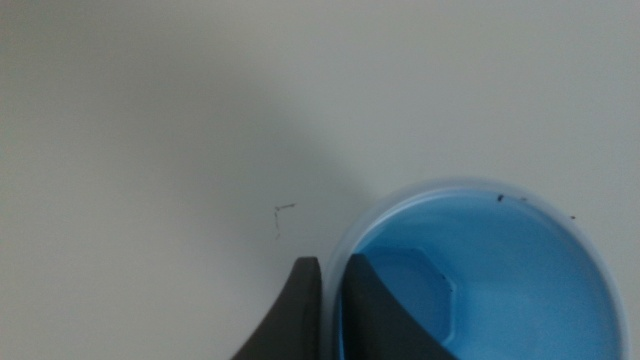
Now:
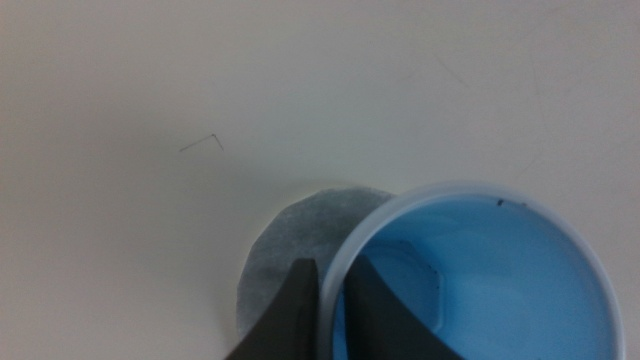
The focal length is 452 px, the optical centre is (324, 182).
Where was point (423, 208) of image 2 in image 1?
moved
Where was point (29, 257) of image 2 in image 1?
out of view
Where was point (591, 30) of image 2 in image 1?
out of view
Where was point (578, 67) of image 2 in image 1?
out of view
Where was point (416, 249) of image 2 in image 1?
moved
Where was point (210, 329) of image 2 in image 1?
out of view
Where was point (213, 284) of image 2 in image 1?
out of view
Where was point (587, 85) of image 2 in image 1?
out of view
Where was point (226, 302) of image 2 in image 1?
out of view
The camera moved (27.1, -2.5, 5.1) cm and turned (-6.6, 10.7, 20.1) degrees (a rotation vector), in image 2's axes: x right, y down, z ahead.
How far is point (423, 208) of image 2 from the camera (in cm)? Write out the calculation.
Match in image 1: it moved, so can't triangulate
Depth: about 14.5 cm
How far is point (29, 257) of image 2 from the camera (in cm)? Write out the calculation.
Match in image 1: out of view, so can't triangulate
Depth: about 16.8 cm
